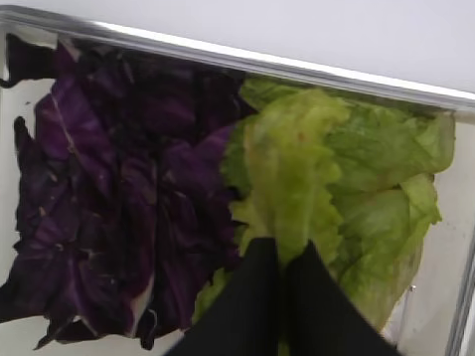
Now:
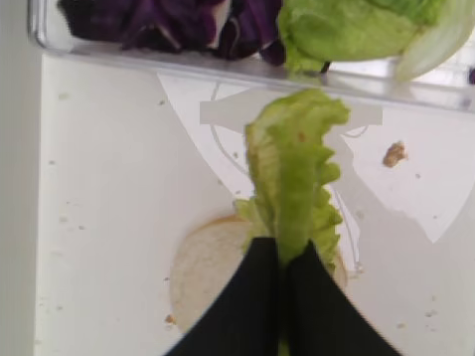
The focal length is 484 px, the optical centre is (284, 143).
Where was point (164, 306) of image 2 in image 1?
out of view
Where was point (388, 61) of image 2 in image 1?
hidden
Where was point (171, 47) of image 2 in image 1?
[90, 334]
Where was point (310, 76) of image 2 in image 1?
hidden
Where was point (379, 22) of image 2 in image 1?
hidden
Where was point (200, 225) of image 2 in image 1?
out of view
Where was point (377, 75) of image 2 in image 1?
hidden
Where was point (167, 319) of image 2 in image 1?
out of view
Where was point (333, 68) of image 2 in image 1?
hidden
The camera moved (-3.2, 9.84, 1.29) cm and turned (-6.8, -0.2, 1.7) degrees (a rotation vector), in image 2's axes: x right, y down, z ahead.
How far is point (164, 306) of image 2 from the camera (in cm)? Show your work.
In image 1: out of view, so can't triangulate
Estimated depth ≈ 25.8 cm
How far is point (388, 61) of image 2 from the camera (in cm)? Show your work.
In image 1: hidden, so can't triangulate
Estimated depth ≈ 22.2 cm
